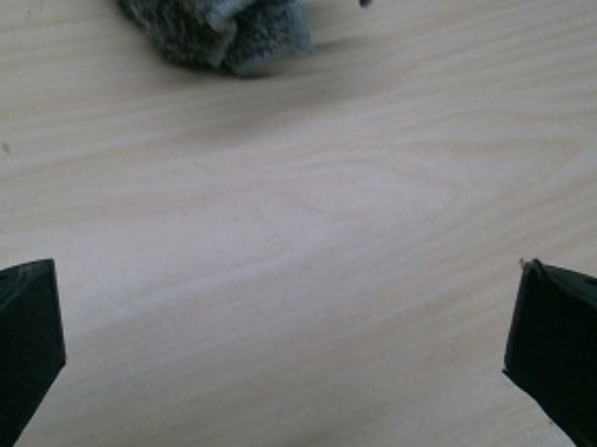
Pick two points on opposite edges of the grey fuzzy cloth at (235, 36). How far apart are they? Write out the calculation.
Real size ~ 6.6 cm
Opposite edges: (148, 36), (309, 36)
Size in pixels = 309 - 148 = 161 px
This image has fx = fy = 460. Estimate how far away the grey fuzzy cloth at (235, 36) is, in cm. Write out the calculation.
Distance from the camera = focal length * real size / size in pixels = 460 * 6.6 / 161 = 18.9 cm
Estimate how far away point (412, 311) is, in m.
0.15
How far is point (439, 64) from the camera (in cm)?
20.2
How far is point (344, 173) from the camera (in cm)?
17.1
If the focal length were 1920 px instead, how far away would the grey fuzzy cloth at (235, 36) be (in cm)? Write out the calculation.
Distance from the camera = focal length * real size / size in pixels = 1920 * 6.6 / 161 = 78.7 cm
